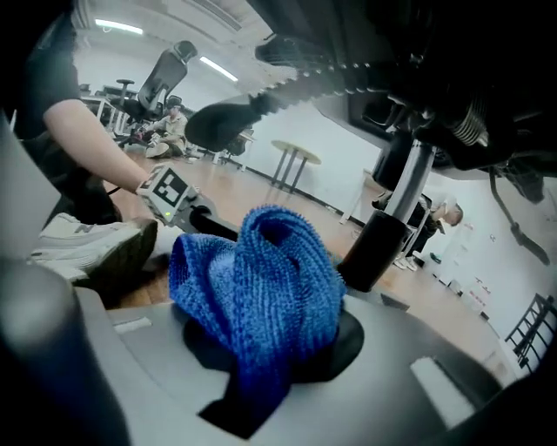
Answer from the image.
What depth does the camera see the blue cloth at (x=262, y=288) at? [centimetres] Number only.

4.5

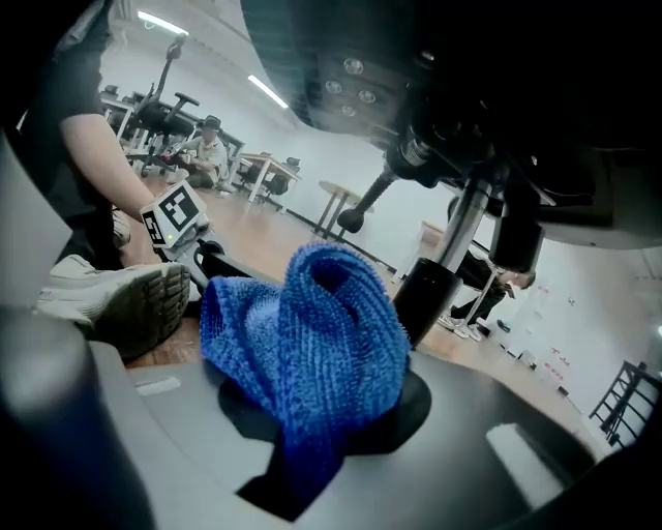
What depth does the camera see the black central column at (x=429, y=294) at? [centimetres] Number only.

12.2

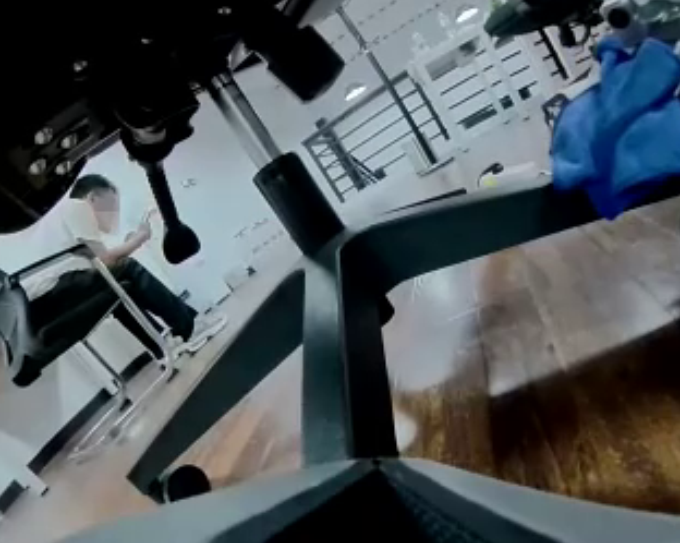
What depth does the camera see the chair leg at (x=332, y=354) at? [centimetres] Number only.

16.0

